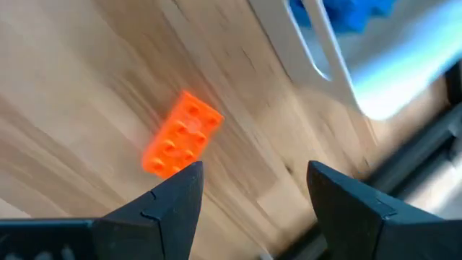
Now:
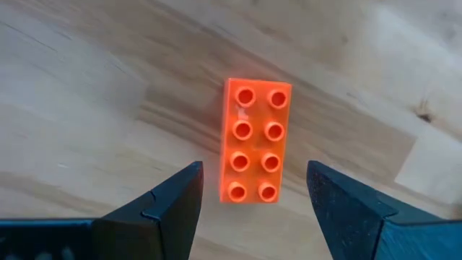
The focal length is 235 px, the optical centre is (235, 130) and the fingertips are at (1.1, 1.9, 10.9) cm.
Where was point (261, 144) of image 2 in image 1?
[188, 143]
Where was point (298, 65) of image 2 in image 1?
[234, 105]
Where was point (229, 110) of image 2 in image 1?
[178, 113]
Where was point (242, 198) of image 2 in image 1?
[159, 172]
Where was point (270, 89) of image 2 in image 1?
[210, 114]
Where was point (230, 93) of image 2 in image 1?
[183, 103]
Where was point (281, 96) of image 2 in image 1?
[214, 121]
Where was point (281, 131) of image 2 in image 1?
[204, 142]
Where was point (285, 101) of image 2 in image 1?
[215, 125]
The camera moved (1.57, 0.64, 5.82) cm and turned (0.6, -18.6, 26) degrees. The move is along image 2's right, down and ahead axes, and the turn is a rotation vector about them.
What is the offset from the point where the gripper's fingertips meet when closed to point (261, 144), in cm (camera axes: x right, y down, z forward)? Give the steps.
Match in image 1: (188, 143)
Lens distortion: small
Corrected for the turn = (188, 143) rotated by (-0.6, 18.6, -26) degrees = (273, 147)
Shift in x = 273 - 261 = 12 px
Pixels from centre = 273 - 235 = 38 px
Depth = (focal length * move right - pixels from centre * move ahead) / shift = (235 * 1.57 - 38 * 5.82) / 12 = (368.95 - 221.16) / 12 = 147.79 / 12 = 12.3 cm
Right of the camera = (x - centre x) * depth / focal length = (261 - 235) * 12.3 / 235 = 1.4 cm
Down from the camera = (y - centre y) * depth / focal length = (144 - 130) * 12.3 / 235 = 0.7 cm
Offset = (right, down, depth) - fingertips = (1.4, 0.7, 12.3) - (1.1, 1.9, 10.9) = (0.3, -1.2, 1.4) cm
Between the fingers? no
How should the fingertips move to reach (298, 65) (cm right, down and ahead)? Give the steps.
Match in image 1: (234, 105)
Lens distortion: small
Corrected for the turn = (234, 105) rotated by (-0.6, 18.6, -26) degrees = (299, 92)
Shift in y = 92 - 65 = 27 px
Pixels from centre = 92 - 130 = -38 px
Depth = (focal length * move down - pixels from centre * move ahead) / shift = (235 * 0.64 - (-38) * 5.82) / 27 = (150.4 - (-221.16)) / 27 = 371.56 / 27 = 13.8 cm
Right of the camera = (x - centre x) * depth / focal length = (298 - 235) * 13.8 / 235 = 3.7 cm
Down from the camera = (y - centre y) * depth / focal length = (65 - 130) * 13.8 / 235 = -3.8 cm
Offset = (right, down, depth) - fingertips = (3.7, -3.8, 13.8) - (1.1, 1.9, 10.9) = (2.6, -5.7, 2.9) cm
Between the fingers? no
